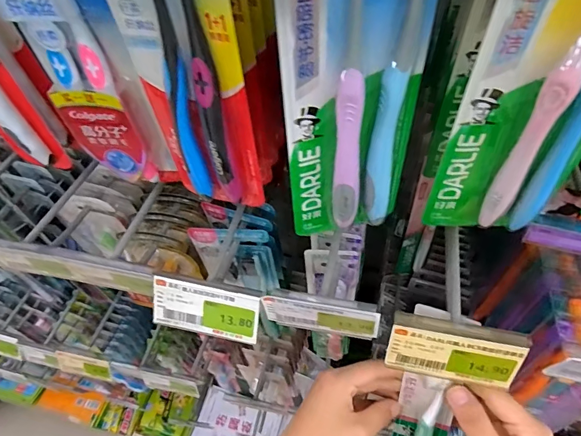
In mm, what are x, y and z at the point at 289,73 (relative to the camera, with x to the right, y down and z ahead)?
(0, -65, 181)

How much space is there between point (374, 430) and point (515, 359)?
0.410 feet

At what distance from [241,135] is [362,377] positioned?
0.683ft

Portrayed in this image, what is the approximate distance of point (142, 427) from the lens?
1.070m

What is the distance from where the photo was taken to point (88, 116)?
0.247 metres

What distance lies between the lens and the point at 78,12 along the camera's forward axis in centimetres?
20.6

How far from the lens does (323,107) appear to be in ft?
0.658

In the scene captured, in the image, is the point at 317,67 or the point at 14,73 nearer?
the point at 317,67

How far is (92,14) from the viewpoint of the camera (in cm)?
21.1

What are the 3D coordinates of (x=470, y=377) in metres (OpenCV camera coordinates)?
(0.120, 0.106, 0.267)

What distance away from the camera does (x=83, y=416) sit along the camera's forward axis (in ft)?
3.643

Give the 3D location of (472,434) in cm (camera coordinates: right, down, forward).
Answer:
(12.5, 14.9, 27.6)

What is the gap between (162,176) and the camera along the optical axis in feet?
0.999

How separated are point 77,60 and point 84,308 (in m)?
0.536

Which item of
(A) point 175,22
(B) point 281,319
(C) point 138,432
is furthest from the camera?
(C) point 138,432

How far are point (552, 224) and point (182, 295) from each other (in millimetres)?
270

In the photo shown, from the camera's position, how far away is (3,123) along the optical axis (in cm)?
28.2

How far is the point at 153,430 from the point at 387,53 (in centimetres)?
116.2

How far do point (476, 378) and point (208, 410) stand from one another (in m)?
1.019

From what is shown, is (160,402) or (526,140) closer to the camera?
(526,140)

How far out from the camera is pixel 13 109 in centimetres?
28.2

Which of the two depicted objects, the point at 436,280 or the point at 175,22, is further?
the point at 436,280

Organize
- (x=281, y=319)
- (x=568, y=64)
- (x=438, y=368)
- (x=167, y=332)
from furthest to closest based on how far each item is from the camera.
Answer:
(x=167, y=332) → (x=281, y=319) → (x=438, y=368) → (x=568, y=64)
